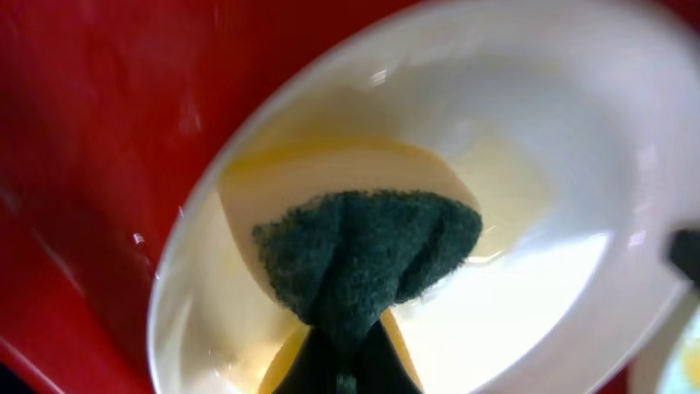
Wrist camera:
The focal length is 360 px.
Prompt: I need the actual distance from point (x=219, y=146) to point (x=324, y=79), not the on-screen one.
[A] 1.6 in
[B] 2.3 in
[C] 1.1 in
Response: [C]

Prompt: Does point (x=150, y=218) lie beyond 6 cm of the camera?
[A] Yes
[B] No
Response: [A]

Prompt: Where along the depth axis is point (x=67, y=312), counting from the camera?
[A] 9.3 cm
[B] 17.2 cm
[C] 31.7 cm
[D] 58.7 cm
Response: [A]

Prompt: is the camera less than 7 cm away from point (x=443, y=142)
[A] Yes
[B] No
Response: [B]

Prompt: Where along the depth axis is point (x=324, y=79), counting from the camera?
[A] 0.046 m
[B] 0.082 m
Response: [B]

